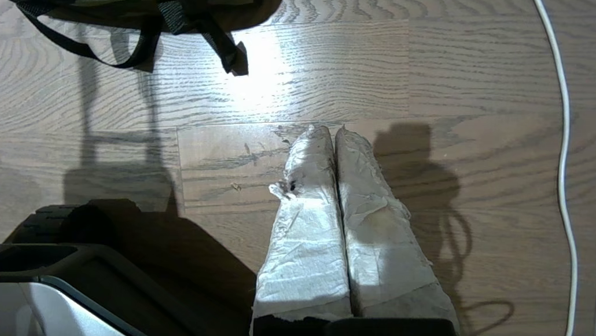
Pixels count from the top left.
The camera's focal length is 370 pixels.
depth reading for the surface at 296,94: 0.520 meters.
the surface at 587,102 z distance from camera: 0.504 meters.
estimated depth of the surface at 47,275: 0.304 meters.
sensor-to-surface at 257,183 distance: 0.547 meters.
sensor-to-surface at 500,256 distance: 0.552 meters.
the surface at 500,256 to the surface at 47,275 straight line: 0.565 meters.
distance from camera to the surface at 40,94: 0.539 meters.
